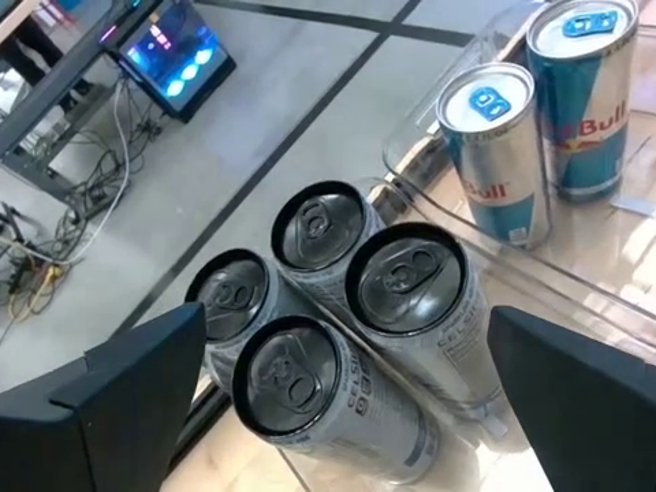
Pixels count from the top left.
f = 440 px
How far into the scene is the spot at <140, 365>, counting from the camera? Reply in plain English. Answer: The spot at <140, 365> sits 0.07 meters from the camera.
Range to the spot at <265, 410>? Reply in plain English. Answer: Along the camera's viewing axis, the spot at <265, 410> is 0.19 meters out.
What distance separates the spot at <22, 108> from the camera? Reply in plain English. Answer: The scene depth at the spot at <22, 108> is 2.27 meters.
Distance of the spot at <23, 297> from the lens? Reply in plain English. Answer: The camera sees the spot at <23, 297> at a depth of 2.36 meters.
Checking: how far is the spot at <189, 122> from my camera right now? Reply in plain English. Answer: Along the camera's viewing axis, the spot at <189, 122> is 2.49 meters out.
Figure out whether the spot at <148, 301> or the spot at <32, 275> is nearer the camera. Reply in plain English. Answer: Of the spot at <32, 275> and the spot at <148, 301>, the one in front from the camera's view is the spot at <148, 301>.
